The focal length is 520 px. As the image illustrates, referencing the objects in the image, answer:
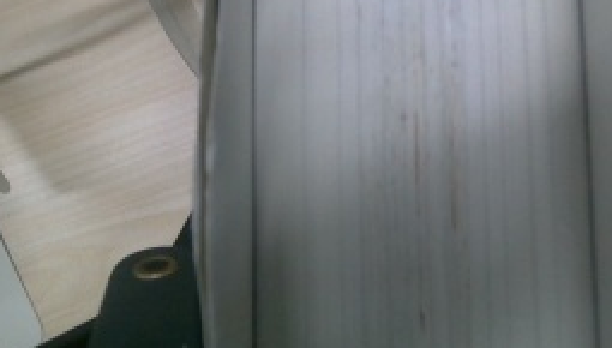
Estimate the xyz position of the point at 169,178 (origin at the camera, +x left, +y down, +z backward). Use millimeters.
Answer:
(76, 2, -293)

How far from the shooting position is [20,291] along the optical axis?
29.2 cm

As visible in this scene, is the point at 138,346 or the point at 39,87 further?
the point at 39,87

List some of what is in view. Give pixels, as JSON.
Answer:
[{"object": "book", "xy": [430, 99]}]

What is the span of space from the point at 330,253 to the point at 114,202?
10.00 inches

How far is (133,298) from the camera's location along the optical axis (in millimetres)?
74

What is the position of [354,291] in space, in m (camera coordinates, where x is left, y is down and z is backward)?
(-0.006, 0.014, -0.063)

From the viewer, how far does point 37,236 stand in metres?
0.29

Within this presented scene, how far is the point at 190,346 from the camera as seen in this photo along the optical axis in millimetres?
64

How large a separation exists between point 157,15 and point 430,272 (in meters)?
0.26

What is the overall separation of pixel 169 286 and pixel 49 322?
25.4cm

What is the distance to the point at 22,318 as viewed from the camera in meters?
0.29

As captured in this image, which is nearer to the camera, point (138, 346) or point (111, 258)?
point (138, 346)

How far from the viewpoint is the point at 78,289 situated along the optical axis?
0.29m

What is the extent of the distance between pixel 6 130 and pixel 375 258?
0.29 m

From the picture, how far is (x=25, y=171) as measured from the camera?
294 mm

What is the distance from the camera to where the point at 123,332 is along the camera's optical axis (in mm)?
67
